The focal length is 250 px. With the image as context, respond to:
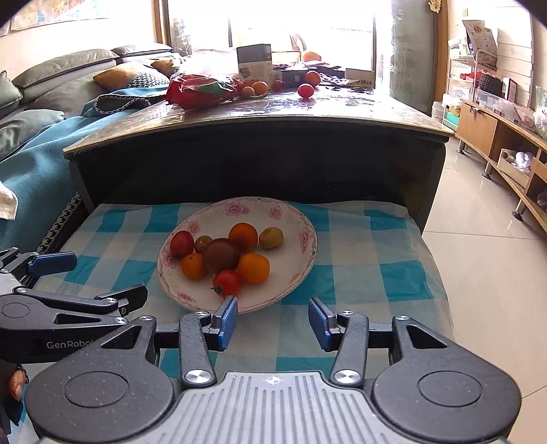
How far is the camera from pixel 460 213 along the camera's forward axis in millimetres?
817

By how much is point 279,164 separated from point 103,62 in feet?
5.25

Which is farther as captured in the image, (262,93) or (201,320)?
(262,93)

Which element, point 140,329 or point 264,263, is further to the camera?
point 264,263

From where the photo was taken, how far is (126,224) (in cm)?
36.4

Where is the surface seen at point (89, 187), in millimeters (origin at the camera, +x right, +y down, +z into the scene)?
(-352, -103, 385)

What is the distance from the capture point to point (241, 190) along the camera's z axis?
1.161ft

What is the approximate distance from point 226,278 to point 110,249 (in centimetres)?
22.1

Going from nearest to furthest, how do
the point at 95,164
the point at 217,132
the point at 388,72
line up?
the point at 217,132 → the point at 95,164 → the point at 388,72

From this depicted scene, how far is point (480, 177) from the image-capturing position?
3.500 ft

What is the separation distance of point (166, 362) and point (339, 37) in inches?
109.18

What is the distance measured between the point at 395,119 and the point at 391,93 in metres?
2.44

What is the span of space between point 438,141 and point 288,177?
0.694ft

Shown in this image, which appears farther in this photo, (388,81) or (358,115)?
(388,81)

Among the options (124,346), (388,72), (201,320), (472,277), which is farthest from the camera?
(388,72)

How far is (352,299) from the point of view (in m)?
0.24

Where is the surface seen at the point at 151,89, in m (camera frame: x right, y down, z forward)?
(-0.527, -0.657, 0.859)

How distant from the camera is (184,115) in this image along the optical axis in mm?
334

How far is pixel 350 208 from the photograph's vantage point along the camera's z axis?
0.34 m

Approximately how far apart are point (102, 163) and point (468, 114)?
178.5 centimetres

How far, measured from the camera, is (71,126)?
0.54 m

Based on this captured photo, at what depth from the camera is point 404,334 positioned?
2.87 inches

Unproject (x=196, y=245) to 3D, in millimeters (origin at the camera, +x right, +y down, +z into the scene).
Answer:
(-88, 4, 281)
